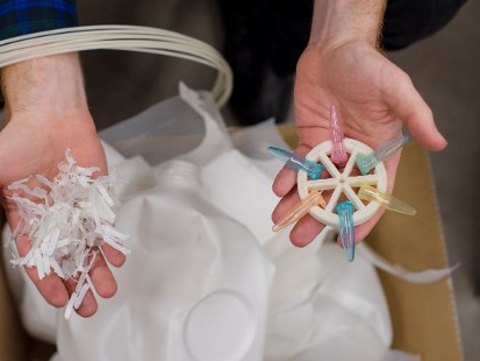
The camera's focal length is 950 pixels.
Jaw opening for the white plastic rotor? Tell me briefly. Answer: Approximately 6.3 centimetres.
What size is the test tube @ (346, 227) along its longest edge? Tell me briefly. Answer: Best guess, 4.2 centimetres.
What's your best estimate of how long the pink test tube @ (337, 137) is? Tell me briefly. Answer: I'd put the pink test tube @ (337, 137) at 4.3 centimetres.
